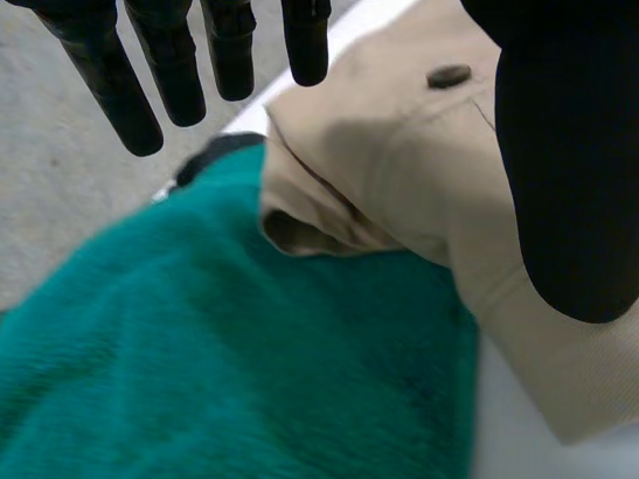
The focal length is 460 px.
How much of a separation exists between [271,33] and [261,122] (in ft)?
0.572

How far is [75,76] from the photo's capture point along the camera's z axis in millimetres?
495

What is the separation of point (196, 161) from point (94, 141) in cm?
26.4

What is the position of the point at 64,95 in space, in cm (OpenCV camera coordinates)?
(-27.5, -15.6, 49.3)

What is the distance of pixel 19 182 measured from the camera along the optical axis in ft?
1.591

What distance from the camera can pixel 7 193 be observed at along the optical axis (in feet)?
1.577

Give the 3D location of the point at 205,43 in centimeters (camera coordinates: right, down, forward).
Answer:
(-13.9, -23.8, 56.0)

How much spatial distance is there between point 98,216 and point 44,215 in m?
0.054

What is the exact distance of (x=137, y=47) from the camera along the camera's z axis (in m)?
0.520

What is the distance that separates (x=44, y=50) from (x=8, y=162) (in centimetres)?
12.3

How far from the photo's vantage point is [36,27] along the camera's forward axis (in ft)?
1.541

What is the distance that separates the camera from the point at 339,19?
0.648m

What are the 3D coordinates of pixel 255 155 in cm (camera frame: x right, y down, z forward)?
(-3.8, -4.9, 27.0)

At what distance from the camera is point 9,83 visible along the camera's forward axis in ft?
1.527

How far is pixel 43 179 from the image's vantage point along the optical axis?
19.52 inches

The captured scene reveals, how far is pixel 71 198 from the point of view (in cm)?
51.3
